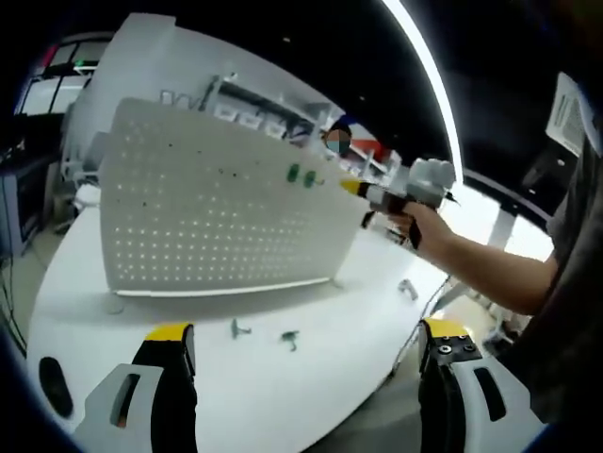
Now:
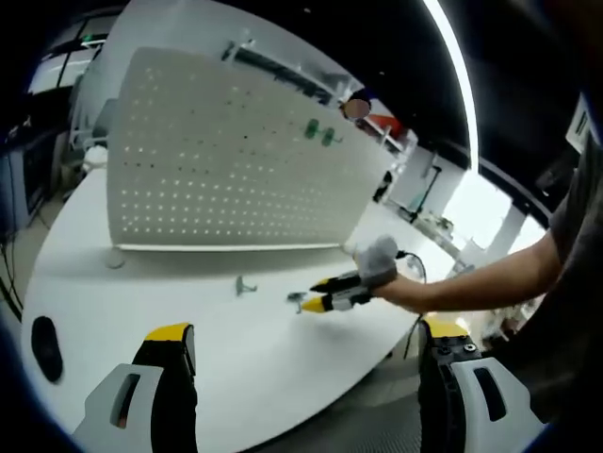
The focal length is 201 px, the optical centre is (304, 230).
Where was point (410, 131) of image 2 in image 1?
[393, 152]
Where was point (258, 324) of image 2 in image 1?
[256, 363]
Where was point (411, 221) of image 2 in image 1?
[401, 242]
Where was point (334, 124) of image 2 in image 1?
[314, 167]
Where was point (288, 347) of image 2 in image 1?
[286, 383]
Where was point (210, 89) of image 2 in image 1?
[194, 141]
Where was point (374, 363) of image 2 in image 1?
[371, 390]
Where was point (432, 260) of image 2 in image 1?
[423, 280]
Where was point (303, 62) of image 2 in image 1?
[285, 93]
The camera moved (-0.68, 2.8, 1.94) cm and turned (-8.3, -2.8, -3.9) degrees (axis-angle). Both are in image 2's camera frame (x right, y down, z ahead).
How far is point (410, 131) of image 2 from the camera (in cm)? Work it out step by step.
Match in image 1: (393, 152)
Lens distortion: too large to triangulate
Estimated depth ≈ 412.5 cm
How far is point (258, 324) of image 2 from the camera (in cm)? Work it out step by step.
Match in image 1: (256, 363)
Lens distortion: too large to triangulate
Estimated depth ≈ 31.6 cm
